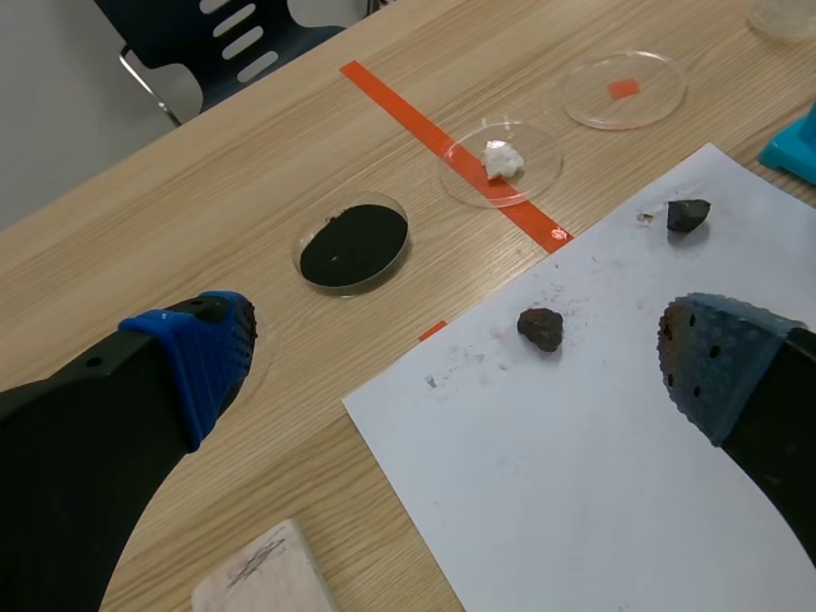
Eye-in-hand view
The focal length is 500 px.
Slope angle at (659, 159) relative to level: 0°
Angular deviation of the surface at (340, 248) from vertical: 88°
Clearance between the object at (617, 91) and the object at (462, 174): 2.5 cm
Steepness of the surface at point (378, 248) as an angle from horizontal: 3°
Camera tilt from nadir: 36°
